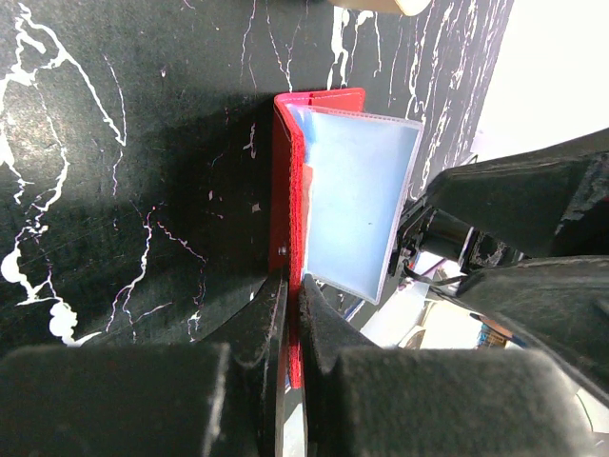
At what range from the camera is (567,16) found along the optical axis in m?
0.567

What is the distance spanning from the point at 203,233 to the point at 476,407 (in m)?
0.144

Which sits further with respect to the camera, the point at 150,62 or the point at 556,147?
the point at 556,147

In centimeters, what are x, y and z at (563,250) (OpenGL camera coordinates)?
(11.8, -0.9, -16.3)

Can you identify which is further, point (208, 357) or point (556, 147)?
point (556, 147)

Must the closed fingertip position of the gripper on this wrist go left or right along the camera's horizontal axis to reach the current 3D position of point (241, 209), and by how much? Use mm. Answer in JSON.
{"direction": "left", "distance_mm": 25}

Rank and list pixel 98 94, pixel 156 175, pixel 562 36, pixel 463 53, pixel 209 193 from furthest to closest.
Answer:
pixel 562 36 > pixel 463 53 > pixel 209 193 > pixel 156 175 > pixel 98 94

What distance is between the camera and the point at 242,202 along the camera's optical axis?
177mm

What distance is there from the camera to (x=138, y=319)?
0.147m

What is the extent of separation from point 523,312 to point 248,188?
0.122m

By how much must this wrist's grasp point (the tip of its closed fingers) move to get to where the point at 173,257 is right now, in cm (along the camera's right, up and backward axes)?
(-4.9, 0.8, -0.3)

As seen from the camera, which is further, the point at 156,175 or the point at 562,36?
the point at 562,36

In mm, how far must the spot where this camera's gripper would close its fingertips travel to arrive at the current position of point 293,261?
28

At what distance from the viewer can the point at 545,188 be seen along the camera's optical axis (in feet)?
0.459

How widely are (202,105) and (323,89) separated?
0.087m

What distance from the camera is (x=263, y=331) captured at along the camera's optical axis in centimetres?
8.5

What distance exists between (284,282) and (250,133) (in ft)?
0.243

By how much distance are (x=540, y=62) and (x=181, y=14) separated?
68.7 cm

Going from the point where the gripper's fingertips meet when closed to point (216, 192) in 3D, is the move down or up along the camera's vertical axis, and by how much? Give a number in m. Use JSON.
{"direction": "up", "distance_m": 0.035}

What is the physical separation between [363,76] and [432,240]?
1.041 ft

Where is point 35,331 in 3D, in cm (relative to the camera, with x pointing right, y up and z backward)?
(-8.1, -3.1, -11.4)

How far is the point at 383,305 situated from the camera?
494mm

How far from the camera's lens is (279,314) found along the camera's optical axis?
9.8cm

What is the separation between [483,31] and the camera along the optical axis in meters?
0.464

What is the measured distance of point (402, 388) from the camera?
0.031 meters

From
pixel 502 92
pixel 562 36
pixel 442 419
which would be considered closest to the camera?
pixel 442 419

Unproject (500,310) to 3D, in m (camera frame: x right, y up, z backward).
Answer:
(0.059, -0.023, -0.107)
